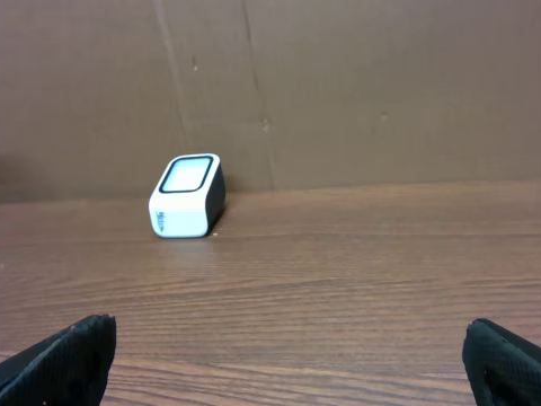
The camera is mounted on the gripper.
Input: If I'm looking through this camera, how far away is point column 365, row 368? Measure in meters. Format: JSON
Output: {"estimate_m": 0.295}
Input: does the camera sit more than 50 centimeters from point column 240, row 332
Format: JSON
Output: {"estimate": false}
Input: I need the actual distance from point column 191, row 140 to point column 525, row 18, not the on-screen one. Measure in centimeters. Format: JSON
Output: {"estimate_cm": 53.4}
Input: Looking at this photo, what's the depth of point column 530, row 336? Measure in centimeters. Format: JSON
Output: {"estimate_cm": 29.3}
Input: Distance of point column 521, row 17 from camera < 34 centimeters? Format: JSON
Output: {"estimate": false}
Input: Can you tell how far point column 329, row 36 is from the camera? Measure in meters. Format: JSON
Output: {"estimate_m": 0.529}
